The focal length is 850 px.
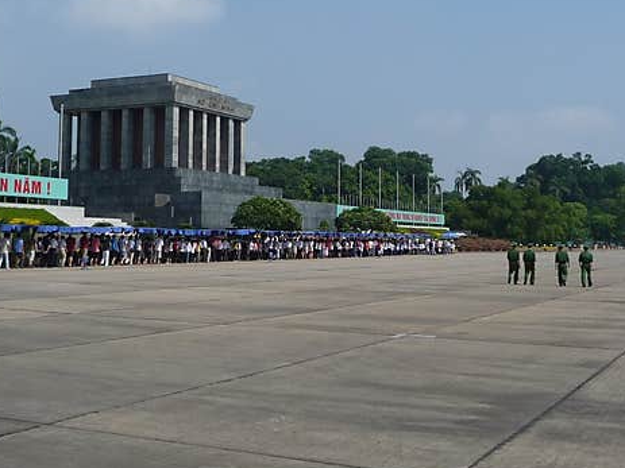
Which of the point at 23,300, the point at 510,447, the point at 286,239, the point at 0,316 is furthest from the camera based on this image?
the point at 286,239

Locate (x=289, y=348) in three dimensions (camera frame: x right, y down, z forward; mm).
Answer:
(-366, 1793, 13348)

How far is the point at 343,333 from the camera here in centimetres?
1549

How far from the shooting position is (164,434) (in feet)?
24.5

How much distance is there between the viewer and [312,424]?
8104mm

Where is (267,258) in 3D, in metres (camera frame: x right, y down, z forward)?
(-3.28, 1.78, 62.06)

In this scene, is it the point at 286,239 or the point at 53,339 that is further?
the point at 286,239

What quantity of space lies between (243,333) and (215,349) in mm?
2142

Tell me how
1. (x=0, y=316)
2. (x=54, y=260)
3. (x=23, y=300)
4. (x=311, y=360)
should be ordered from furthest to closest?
(x=54, y=260)
(x=23, y=300)
(x=0, y=316)
(x=311, y=360)

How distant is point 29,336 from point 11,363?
3028 millimetres

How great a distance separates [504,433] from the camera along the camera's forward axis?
25.9 feet

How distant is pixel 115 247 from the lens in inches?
1902

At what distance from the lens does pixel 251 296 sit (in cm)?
2453

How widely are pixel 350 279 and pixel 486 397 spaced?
81.6ft

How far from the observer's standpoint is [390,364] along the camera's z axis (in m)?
11.9

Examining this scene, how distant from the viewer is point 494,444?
7.48 meters

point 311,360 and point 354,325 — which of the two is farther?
point 354,325

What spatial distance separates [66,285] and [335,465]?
2299cm

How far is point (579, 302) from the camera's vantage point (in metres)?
23.8

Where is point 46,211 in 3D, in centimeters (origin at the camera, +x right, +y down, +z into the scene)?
(-2352, -201, 7392)

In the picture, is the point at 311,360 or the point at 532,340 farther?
the point at 532,340

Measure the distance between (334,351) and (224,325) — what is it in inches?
151

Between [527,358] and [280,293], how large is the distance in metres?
13.7
